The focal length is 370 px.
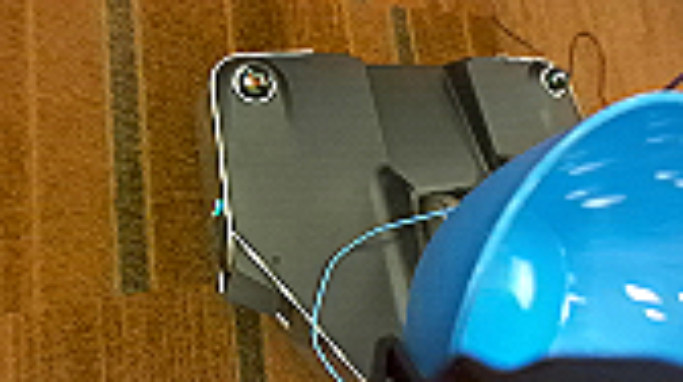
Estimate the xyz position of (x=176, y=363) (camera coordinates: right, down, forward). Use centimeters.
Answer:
(-29.6, 31.1, 66.3)

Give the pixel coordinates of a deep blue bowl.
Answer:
(571, 253)

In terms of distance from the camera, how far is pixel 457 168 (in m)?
0.58

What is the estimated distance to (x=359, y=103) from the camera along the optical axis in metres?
0.52

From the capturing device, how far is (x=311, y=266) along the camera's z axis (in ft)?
1.43

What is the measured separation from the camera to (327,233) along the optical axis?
17.80 inches

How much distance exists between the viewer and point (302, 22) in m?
0.84

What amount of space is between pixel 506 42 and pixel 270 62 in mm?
843

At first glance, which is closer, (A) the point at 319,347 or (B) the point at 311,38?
(A) the point at 319,347

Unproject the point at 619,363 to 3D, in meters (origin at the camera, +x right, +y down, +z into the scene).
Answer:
(0.080, 0.049, 0.105)

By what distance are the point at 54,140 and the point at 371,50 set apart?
680 mm

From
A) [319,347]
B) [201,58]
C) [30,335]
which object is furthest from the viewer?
[201,58]

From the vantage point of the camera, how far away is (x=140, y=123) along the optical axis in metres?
0.69

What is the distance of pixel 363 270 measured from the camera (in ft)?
1.46

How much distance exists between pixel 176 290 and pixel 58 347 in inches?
7.70

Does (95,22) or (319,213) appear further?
(95,22)

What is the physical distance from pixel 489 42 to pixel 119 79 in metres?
0.93

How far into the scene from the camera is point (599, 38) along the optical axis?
1.22 m
